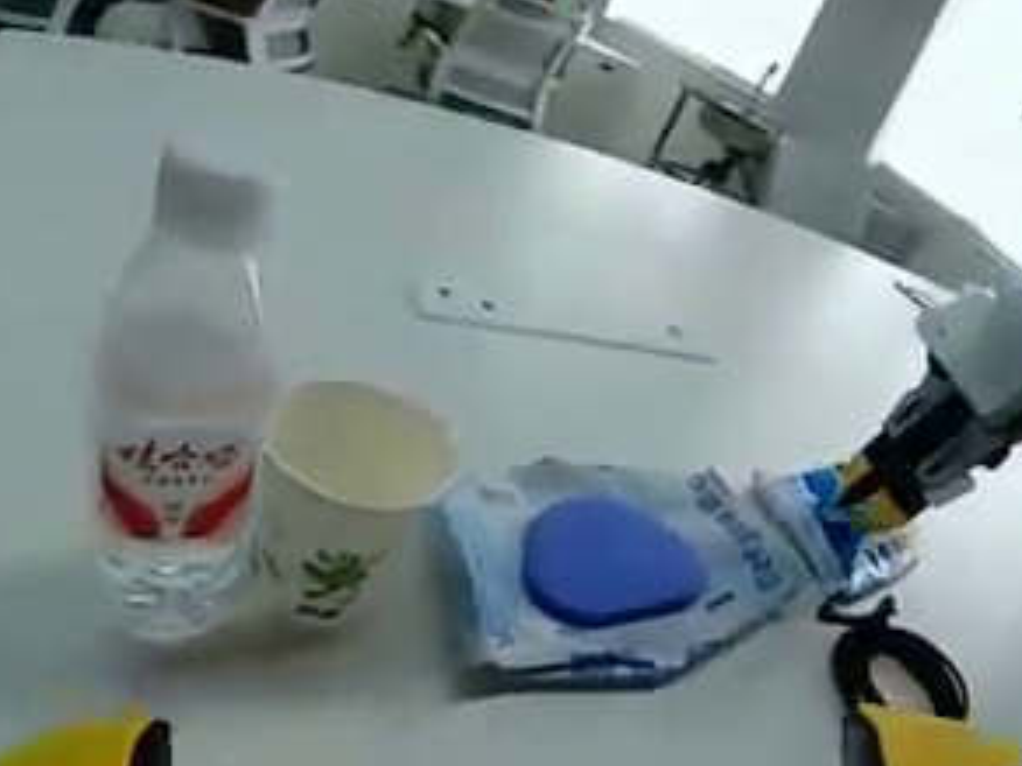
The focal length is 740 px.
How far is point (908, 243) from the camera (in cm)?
247.7
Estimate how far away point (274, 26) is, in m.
2.155
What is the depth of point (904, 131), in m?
2.531
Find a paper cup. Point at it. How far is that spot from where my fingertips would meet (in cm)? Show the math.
Where the fingertips would meet: pixel (492, 685), depth ≈ 12.4 cm
Paper cup: pixel (358, 459), depth ≈ 28.0 cm
Ahead = object depth - fingertip depth = 28.0 - 12.4 = 15.6 cm
Right of the fingertips ≈ -5.5 cm
Down from the fingertips ≈ -2.8 cm
Distance = sqrt(ahead^2 + right^2 + down^2) = sqrt(15.6^2 + (-5.5)^2 + (-2.8)^2) = 16.8 cm
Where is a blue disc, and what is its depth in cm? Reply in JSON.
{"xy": [600, 564], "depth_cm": 35.3}
